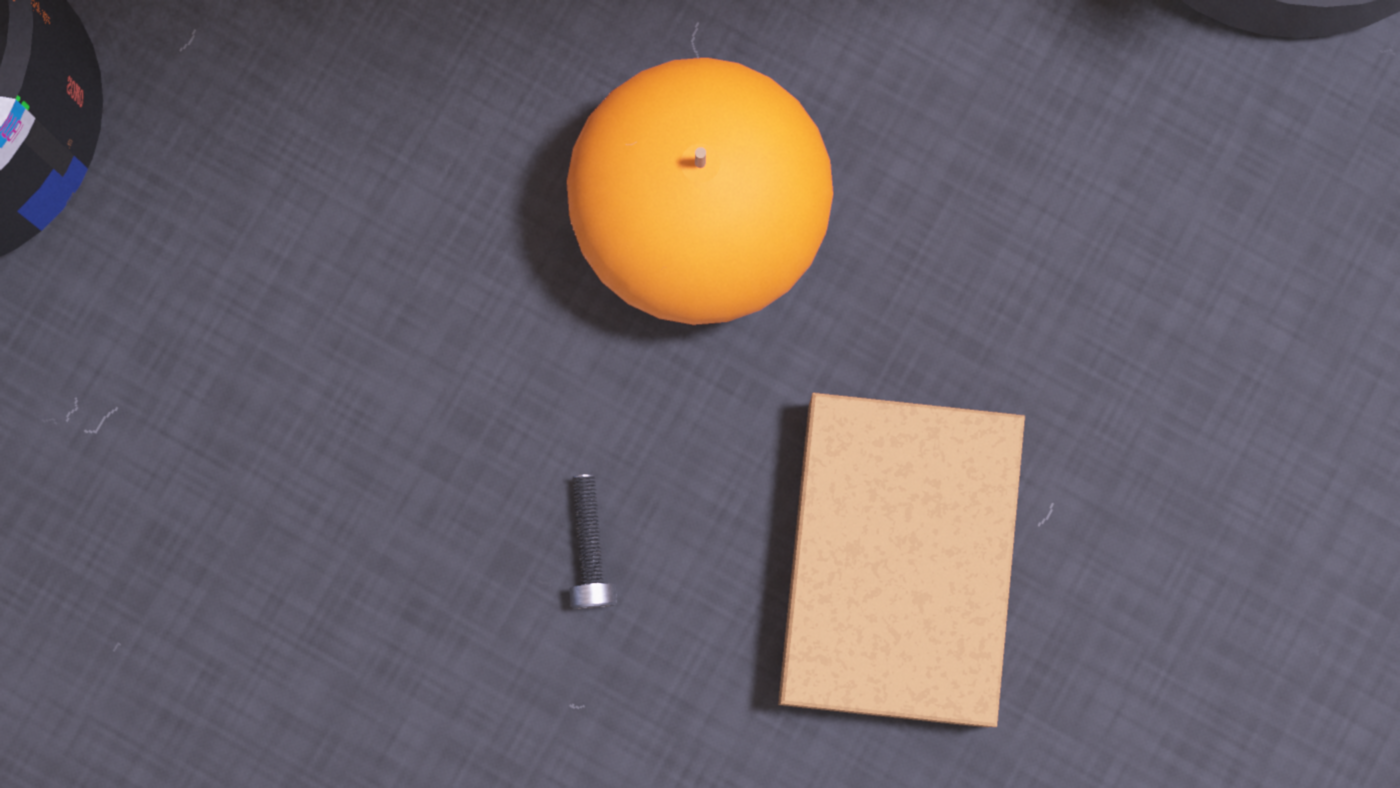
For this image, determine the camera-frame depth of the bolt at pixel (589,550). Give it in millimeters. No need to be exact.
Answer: 614 mm
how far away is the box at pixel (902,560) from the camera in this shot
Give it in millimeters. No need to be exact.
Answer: 601 mm
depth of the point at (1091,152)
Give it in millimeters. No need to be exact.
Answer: 637 mm
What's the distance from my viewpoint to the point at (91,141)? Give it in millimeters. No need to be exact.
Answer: 624 mm
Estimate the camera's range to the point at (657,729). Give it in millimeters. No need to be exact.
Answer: 616 mm
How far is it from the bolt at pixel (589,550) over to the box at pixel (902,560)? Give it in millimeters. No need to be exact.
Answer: 77 mm
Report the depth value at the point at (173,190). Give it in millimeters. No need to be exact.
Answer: 634 mm
